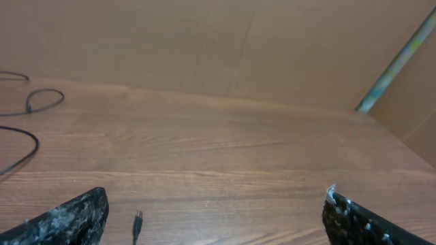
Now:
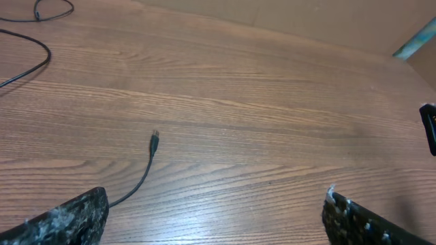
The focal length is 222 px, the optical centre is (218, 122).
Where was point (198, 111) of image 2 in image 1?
[181, 186]
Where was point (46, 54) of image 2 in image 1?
[34, 143]
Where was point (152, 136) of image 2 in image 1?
[136, 217]
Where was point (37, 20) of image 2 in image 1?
[28, 112]
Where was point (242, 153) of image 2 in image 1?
[226, 225]
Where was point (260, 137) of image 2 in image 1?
[242, 205]
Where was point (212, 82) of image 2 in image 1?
[193, 155]
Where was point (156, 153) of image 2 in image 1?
[140, 236]
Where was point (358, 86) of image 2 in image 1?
[329, 142]
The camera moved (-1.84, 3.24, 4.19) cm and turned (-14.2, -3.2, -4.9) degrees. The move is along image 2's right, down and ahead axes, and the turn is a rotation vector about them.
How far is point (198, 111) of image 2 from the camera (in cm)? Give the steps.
Same point in image 1: (181, 186)
Lens distortion: small
Without the rotation = (181, 186) rotated by (14.2, 3.2, 4.9) degrees = (192, 126)
Disparity in y = 126 - 111 = 15 px
Pixels from centre = 126 - 122 = 4 px
Depth = (focal length * move down - pixels from centre * move ahead) / disparity = (222 * 3.24 - 4 * 4.19) / 15 = (719.28 - 16.76) / 15 = 702.52 / 15 = 46.8 cm
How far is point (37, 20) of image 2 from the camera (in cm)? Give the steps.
Same point in image 1: (28, 112)
Lens distortion: small
Without the rotation = (28, 112) rotated by (14.2, 3.2, 4.9) degrees = (43, 41)
Disparity in y = 41 - 20 = 21 px
Pixels from centre = 41 - 122 = -81 px
Depth = (focal length * move down - pixels from centre * move ahead) / disparity = (222 * 3.24 - (-81) * 4.19) / 21 = (719.28 - (-339.39)) / 21 = 1058.67 / 21 = 50.4 cm
